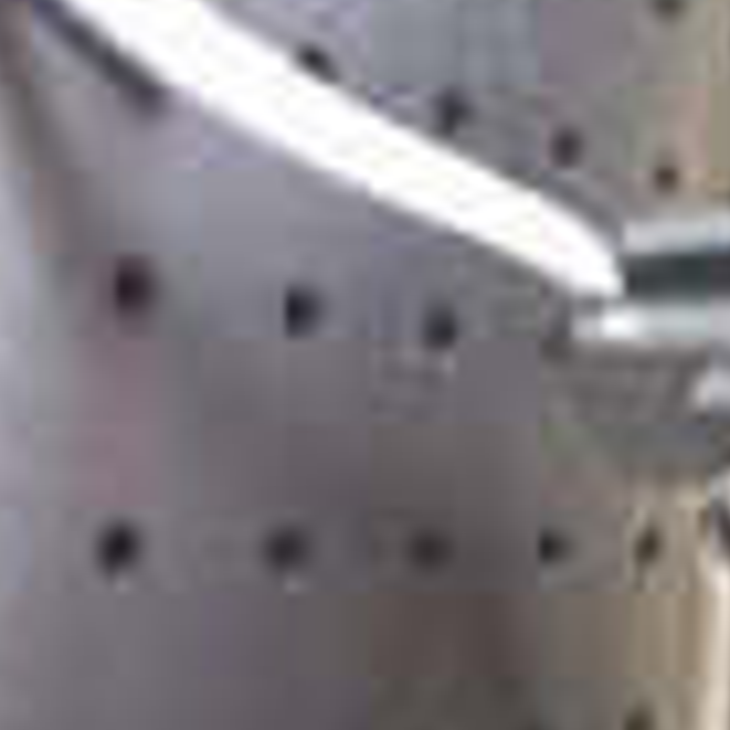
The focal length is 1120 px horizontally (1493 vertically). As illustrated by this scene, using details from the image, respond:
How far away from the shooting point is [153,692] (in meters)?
0.140

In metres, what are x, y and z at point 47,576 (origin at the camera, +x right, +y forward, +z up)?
(-0.039, 0.132, -0.020)

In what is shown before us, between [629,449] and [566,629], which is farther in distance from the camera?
[566,629]

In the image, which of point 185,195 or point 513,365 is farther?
point 513,365

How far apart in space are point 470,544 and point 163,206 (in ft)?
0.207

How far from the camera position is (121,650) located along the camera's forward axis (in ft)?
0.453

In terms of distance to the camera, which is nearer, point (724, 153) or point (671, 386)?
point (671, 386)

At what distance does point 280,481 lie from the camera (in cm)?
15.1

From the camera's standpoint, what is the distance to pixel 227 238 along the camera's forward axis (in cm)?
14.5

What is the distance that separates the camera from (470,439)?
17.0 cm

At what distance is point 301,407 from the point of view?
15.3 centimetres

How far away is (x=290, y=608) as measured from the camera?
152 mm

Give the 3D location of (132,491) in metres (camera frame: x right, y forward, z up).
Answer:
(-0.029, 0.138, -0.012)

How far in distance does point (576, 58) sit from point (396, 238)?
1.75 inches

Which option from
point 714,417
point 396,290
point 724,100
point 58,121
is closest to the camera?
point 714,417

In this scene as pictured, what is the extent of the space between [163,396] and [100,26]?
0.036 m

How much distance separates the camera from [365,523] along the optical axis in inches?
6.27

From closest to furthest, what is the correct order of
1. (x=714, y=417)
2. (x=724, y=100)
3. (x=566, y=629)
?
(x=714, y=417), (x=566, y=629), (x=724, y=100)

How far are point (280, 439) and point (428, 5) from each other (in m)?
0.054

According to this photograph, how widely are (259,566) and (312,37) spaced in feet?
0.181

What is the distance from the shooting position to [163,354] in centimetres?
14.1

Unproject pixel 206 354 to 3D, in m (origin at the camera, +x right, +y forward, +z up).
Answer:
(-0.021, 0.144, 0.001)
